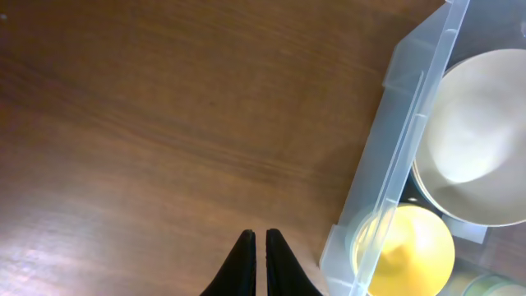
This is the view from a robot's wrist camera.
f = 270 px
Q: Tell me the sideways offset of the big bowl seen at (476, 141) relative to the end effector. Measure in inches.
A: It comes to 11.2 in right.
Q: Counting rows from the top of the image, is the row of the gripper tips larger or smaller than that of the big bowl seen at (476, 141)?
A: The row number is larger for the gripper tips.
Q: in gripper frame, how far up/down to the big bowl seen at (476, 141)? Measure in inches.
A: Move 2.9 in down.
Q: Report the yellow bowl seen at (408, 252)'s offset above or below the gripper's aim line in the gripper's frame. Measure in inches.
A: It's 7.8 in down in the gripper's frame.
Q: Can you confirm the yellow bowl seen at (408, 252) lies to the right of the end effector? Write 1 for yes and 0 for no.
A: 1
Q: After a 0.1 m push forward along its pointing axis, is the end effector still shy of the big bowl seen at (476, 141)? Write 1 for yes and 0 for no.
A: 1
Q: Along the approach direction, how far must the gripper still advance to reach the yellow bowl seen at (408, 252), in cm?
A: It's 17.7 cm.
